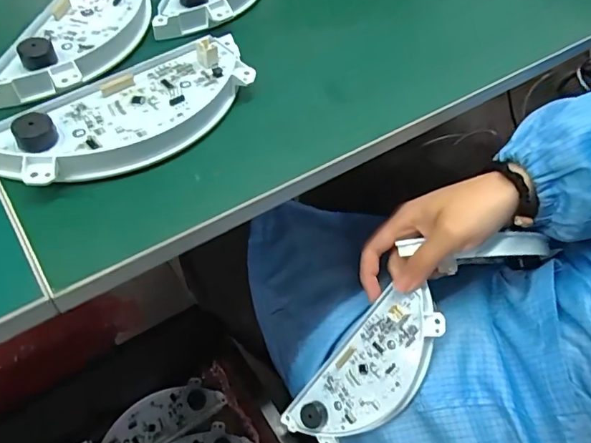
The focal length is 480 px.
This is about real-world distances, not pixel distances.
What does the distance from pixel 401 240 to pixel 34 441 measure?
1.528 ft

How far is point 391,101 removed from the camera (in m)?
0.340

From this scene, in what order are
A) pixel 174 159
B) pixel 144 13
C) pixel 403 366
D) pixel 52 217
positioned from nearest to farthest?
pixel 52 217 → pixel 174 159 → pixel 144 13 → pixel 403 366

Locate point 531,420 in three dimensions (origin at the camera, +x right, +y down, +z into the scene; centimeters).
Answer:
(17.5, 14.9, 36.9)

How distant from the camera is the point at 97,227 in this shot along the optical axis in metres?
0.254

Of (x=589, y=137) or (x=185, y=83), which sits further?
(x=589, y=137)

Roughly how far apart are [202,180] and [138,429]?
1.421 ft

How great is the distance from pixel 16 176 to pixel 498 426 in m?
0.378

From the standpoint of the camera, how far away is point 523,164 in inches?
14.25

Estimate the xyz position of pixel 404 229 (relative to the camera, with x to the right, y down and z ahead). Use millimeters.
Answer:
(85, 6, 382)

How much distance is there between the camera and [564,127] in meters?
0.351

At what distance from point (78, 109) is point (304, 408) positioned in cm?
29.5

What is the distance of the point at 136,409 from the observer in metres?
0.584

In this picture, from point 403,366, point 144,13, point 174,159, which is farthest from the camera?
point 403,366

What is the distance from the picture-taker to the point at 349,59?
0.389 m

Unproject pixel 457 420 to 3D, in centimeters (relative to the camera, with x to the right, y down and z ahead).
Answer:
(12.4, 15.3, 37.7)

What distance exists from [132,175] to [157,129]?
31 mm

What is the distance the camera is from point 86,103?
277 mm

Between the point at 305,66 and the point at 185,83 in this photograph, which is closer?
the point at 185,83

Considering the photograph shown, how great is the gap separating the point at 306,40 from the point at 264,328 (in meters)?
0.269

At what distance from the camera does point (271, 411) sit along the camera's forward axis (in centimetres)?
48.2

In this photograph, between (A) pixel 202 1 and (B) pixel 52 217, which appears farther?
(A) pixel 202 1

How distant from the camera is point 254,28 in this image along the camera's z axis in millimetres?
372
